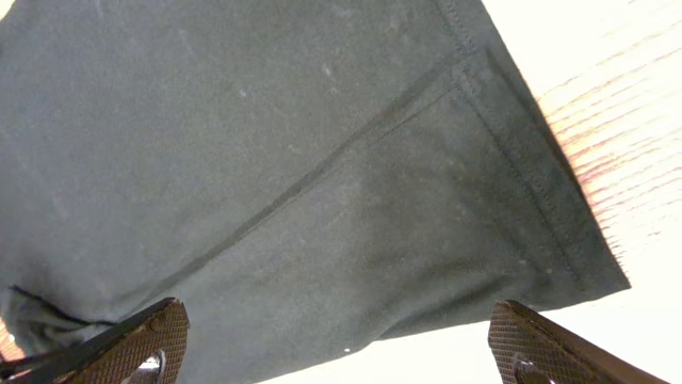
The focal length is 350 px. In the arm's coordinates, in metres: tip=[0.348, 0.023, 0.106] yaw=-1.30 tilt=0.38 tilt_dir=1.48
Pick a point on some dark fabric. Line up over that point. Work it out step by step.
Dark fabric: at (282, 161)
Where the gripper would land: (409, 197)
Error right in the picture ≈ -0.081 m
Error up in the picture ≈ 0.014 m
Picture right, in the arm's axes = (cos(yaw), sin(yaw)) = (cos(-1.30), sin(-1.30)) = (0.267, -0.964)
Picture up, in the arm's axes = (-sin(yaw), cos(yaw)) = (0.964, 0.267)
Move = error right · picture right + error up · picture up = -0.081 · (0.267, -0.964) + 0.014 · (0.964, 0.267) = (-0.008, 0.082) m
New position = tip + move = (0.348, 0.023) + (-0.008, 0.082) = (0.340, 0.105) m
Distance to move = √((-0.008)² + 0.082²) = 0.082 m
Lined up to begin with (within 0.02 m)? 0.082 ≥ 0.02, so no
